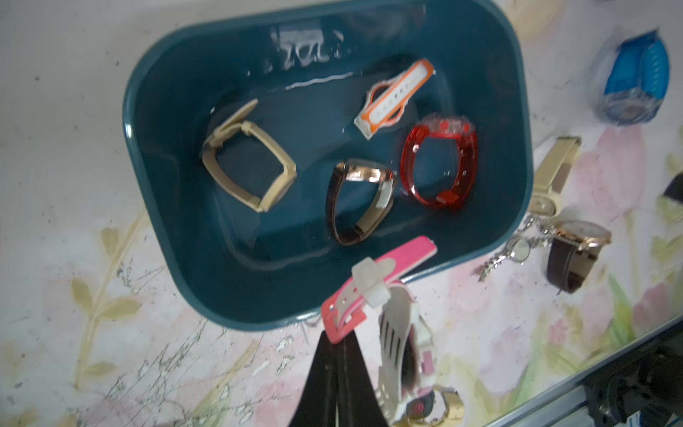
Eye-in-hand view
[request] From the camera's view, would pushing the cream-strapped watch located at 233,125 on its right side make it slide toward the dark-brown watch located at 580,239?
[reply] no
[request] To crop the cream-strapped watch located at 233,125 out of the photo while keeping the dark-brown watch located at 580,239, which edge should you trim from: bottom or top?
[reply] top
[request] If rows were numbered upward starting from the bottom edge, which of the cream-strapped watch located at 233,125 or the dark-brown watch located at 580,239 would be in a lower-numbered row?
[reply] the dark-brown watch
